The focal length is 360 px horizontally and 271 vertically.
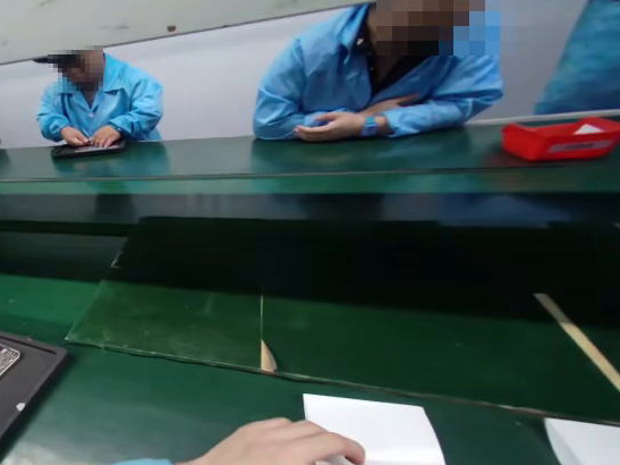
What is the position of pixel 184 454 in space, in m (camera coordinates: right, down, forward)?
(-0.099, 0.281, 0.315)

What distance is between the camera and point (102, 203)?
1.39 m

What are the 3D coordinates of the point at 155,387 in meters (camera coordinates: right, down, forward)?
(-0.148, 0.228, 0.365)

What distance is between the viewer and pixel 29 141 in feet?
4.27

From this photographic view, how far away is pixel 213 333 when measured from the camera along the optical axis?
450mm

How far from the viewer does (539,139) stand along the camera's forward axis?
3.480 feet

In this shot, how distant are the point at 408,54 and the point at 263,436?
118.1 centimetres

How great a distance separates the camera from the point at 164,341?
42.0 cm

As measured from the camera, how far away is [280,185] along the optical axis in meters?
1.33

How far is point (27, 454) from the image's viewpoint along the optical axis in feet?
0.85

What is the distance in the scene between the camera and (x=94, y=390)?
13.37 inches

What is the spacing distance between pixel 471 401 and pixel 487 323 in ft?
0.47

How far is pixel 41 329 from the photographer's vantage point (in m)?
0.39

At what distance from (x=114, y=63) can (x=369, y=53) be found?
0.74 metres

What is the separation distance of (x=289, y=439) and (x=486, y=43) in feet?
3.92

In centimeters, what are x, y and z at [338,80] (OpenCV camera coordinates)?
(4.8, -49.5, 111.8)
